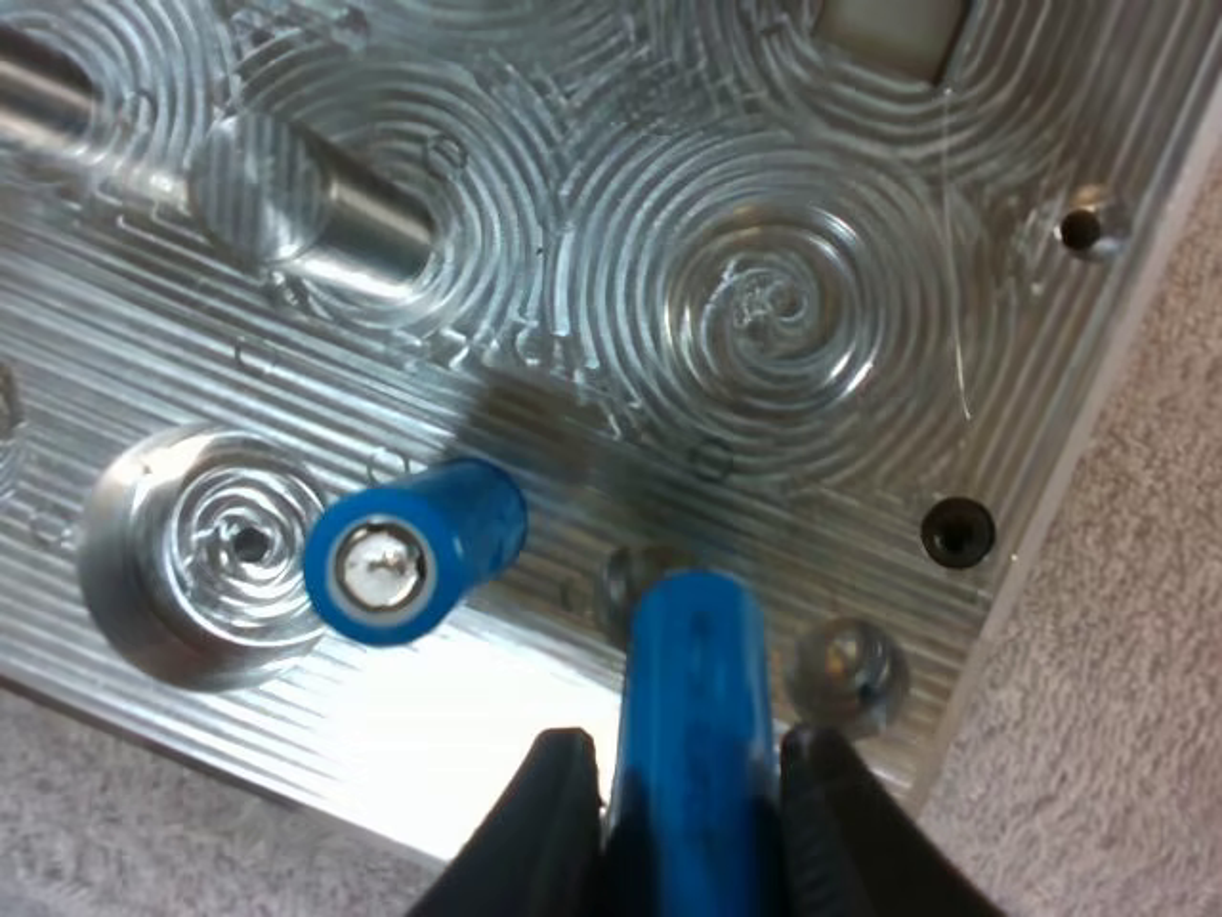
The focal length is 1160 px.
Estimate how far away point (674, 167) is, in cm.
16.6
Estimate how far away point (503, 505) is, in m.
0.160
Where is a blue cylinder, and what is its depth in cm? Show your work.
Location: (461, 511)
Edges: (395, 482), (441, 619)
Apparent size = sqrt((441 - 395)^2 + (619 - 482)^2) = 145 px
Physical size ≈ 1.6 cm
Depth = focal length * physical size / apparent size = 1160 * 1.6 / 145 = 12.8 cm
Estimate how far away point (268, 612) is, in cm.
17.4
